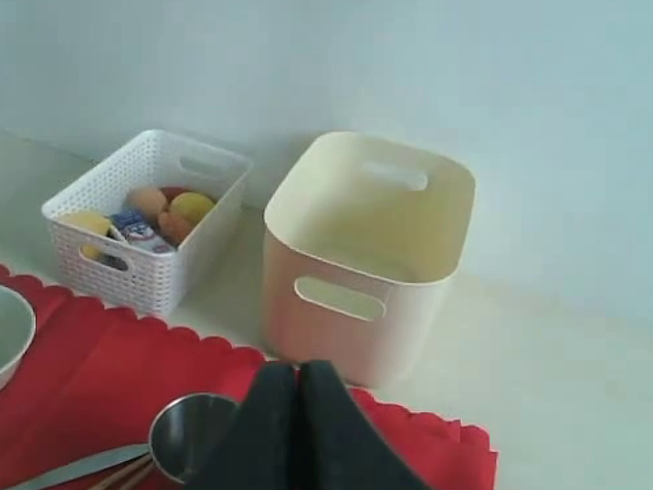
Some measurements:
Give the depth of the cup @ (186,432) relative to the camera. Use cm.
~49.1 centimeters

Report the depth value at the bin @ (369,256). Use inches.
~31.0 inches

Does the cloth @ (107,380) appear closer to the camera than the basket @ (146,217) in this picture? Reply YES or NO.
YES

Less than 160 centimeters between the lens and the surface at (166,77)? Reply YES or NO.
YES

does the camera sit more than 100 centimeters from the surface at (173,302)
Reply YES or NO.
NO

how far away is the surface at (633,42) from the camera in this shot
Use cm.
~59.8 centimeters

